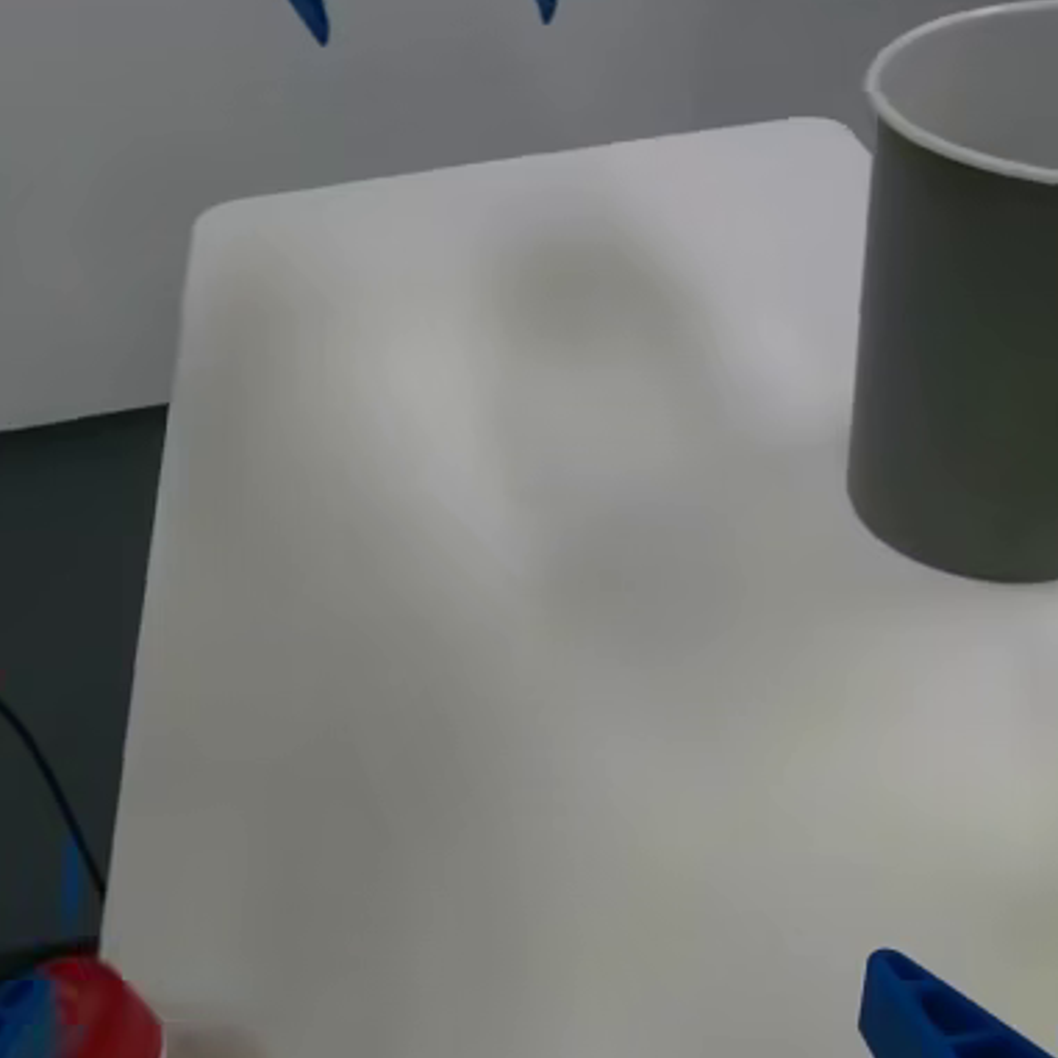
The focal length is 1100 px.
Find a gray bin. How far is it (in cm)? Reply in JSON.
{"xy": [1001, 312], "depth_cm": 47.6}
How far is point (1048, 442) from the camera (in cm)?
51.5
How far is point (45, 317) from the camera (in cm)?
192.0
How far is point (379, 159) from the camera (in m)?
1.820
